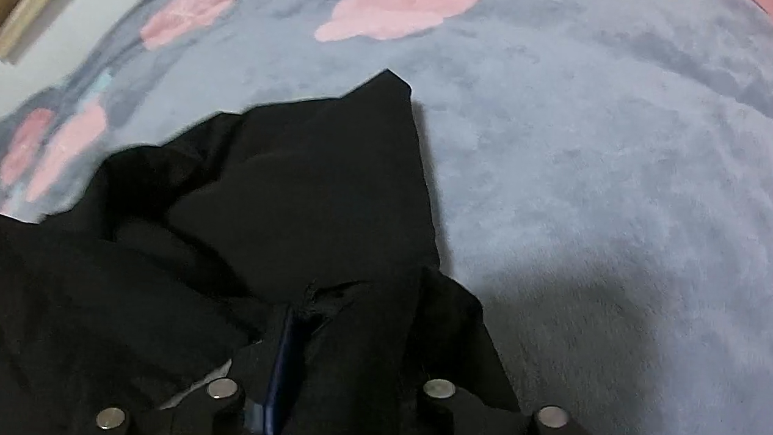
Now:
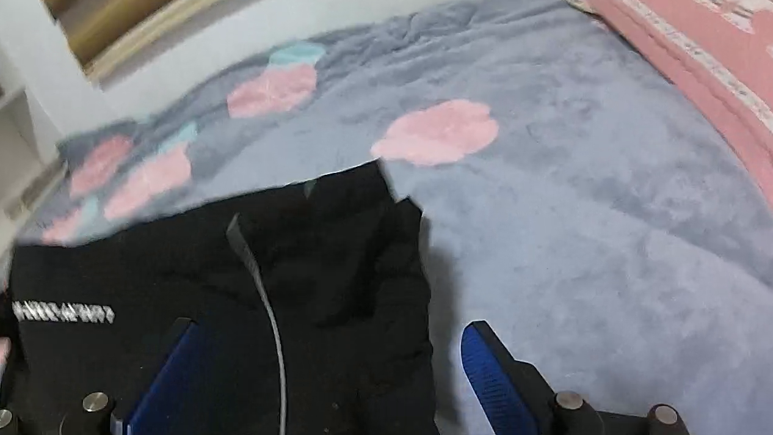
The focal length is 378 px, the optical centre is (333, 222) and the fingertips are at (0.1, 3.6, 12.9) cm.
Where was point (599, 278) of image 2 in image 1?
[692, 162]
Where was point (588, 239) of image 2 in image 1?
[655, 107]
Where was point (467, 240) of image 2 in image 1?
[483, 122]
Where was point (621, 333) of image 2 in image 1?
[742, 242]
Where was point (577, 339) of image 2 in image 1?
[697, 256]
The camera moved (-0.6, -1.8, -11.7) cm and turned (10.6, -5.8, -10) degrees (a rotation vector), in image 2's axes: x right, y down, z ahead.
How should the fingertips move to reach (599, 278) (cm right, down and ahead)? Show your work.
In image 1: (692, 162)
Lens distortion: too large to triangulate
Depth: about 22.0 cm
Right of the camera: about 19.1 cm
Down from the camera: about 4.0 cm
From the fingertips = (right, down, depth) - fingertips = (19.1, 4.0, 22.0) - (0.1, 3.6, 12.9) = (19.0, 0.4, 9.1) cm
Would the fingertips close on that exact spot? no
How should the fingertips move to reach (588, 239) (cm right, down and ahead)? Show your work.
In image 1: (655, 107)
Lens distortion: too large to triangulate
Depth: about 24.7 cm
Right of the camera: about 20.0 cm
Down from the camera: about 1.3 cm
From the fingertips = (right, down, depth) - fingertips = (20.0, 1.3, 24.7) - (0.1, 3.6, 12.9) = (19.9, -2.3, 11.8) cm
Would the fingertips close on that exact spot? no
